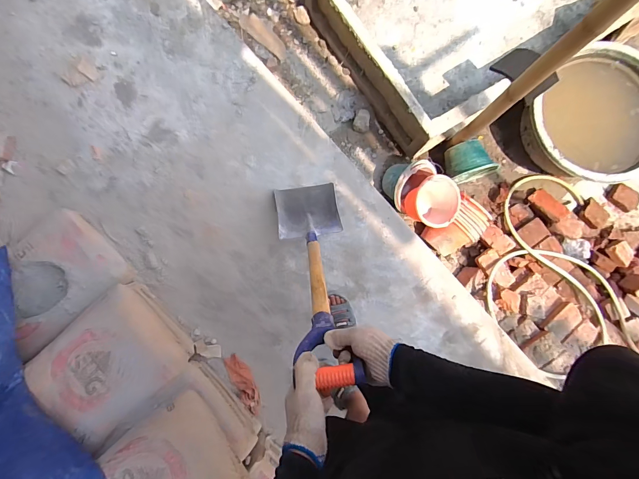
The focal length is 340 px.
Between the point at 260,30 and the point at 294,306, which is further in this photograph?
the point at 260,30

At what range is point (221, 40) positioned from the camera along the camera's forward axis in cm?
143.8

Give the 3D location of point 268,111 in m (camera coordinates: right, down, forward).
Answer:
(-0.212, -0.531, 1.417)

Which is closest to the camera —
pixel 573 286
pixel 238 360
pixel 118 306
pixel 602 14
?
pixel 602 14

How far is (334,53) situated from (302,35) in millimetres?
199

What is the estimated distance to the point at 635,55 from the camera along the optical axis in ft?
4.99

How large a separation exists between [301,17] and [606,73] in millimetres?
1502

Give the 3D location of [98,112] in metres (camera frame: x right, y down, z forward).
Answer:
(-0.911, -0.525, 1.415)

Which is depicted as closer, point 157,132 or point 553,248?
point 157,132

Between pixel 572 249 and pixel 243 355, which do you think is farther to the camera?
pixel 572 249

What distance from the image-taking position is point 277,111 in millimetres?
1416

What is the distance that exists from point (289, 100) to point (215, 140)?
0.35 m

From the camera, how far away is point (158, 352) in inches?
44.32

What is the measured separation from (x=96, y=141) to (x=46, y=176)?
24.1 cm

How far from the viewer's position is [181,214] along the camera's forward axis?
1390 mm

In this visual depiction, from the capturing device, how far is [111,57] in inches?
55.59

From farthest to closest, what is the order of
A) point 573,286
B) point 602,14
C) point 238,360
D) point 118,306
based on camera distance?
point 573,286 → point 238,360 → point 118,306 → point 602,14

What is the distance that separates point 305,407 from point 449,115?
134.4 centimetres

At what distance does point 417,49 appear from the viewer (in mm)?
1761

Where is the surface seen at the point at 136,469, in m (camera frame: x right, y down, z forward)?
(-0.494, 0.620, 0.922)

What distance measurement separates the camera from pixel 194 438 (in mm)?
975

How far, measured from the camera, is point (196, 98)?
143.2cm

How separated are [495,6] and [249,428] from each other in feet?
7.16
